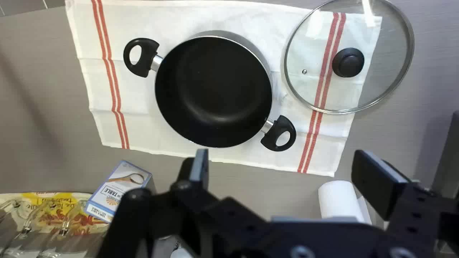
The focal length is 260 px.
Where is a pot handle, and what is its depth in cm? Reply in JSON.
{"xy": [281, 126], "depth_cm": 55.0}
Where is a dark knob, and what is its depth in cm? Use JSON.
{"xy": [348, 59], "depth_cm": 50.4}
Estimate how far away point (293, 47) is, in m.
0.562
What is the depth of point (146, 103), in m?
0.702
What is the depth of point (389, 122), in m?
0.613
